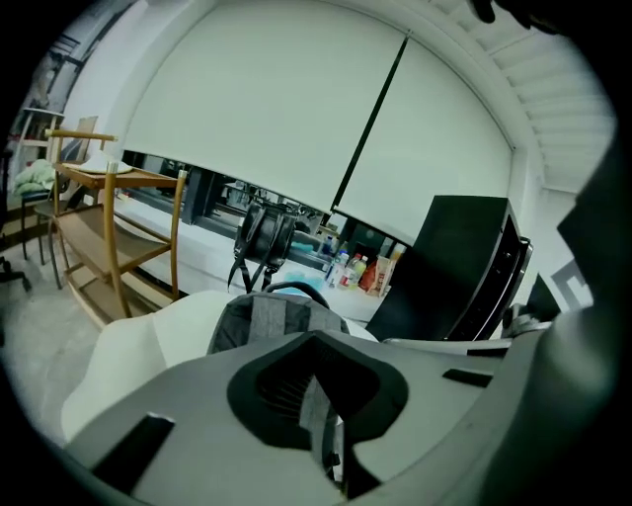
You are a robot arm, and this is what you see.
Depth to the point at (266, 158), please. Approximately 665 millimetres
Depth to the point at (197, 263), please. Approximately 604 millimetres
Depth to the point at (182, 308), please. Approximately 264 millimetres
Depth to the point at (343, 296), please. Approximately 756 millimetres
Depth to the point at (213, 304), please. Approximately 305 millimetres
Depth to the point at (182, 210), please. Approximately 721 millimetres
